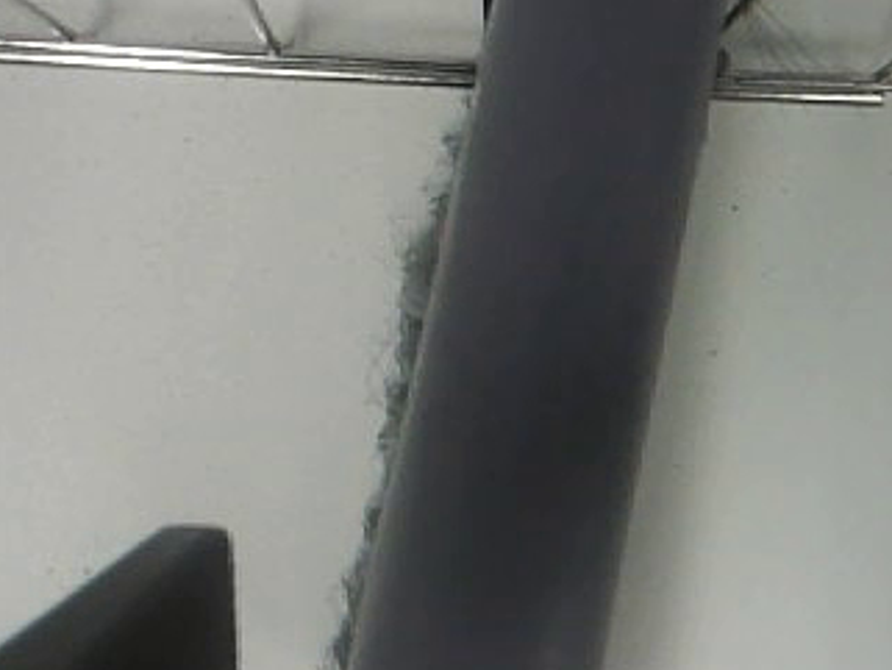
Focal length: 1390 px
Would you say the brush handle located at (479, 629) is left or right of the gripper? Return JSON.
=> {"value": "left"}
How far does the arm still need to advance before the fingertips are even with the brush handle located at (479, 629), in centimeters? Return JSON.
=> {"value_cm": 2.6}
